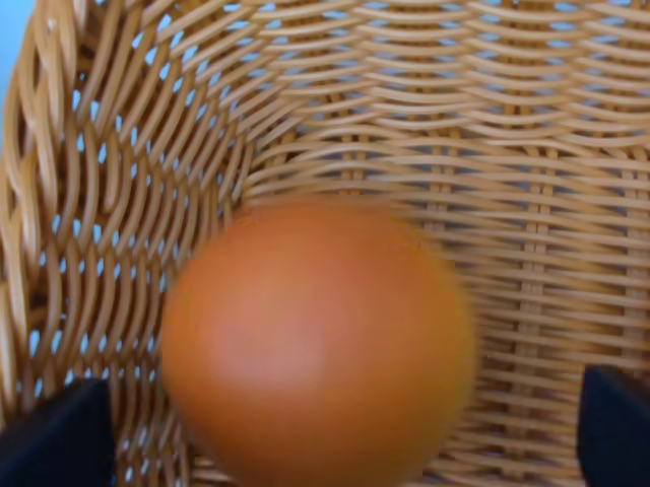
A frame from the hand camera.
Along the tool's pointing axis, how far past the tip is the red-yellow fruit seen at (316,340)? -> The red-yellow fruit seen at (316,340): 0.007 metres.
